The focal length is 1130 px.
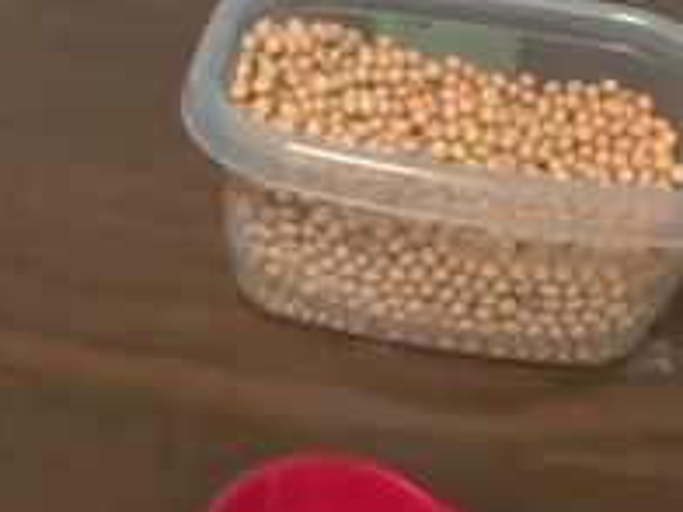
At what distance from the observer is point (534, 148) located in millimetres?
358

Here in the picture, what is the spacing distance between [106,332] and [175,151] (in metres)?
0.100

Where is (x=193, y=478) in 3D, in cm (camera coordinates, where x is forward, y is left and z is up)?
(29.2, 3.9, -5.8)

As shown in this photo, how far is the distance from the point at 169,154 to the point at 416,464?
6.25 inches

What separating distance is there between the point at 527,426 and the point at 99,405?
4.68 inches

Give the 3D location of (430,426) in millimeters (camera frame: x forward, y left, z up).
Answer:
(319, -23, -47)

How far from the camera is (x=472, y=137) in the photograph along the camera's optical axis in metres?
0.350

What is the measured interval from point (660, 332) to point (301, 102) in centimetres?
13.3

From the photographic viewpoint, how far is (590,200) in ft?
0.943

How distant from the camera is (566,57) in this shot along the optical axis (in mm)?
375

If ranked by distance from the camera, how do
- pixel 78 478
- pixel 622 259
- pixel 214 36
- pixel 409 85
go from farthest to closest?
1. pixel 409 85
2. pixel 214 36
3. pixel 622 259
4. pixel 78 478

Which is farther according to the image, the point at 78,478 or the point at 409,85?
the point at 409,85

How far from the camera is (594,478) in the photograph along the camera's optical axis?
312 mm

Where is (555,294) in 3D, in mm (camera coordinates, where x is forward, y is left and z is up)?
(319, -57, -10)

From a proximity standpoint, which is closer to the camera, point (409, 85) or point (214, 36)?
point (214, 36)

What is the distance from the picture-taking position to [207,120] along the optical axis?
0.298 m

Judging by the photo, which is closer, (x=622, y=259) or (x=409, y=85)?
(x=622, y=259)

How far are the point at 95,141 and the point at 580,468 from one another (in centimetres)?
20.6

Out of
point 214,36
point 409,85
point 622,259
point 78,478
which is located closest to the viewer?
point 78,478

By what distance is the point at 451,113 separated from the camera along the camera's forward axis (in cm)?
35.7

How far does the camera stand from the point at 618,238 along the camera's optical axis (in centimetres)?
29.1

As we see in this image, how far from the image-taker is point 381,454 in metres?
0.308

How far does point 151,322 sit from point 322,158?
0.276 feet
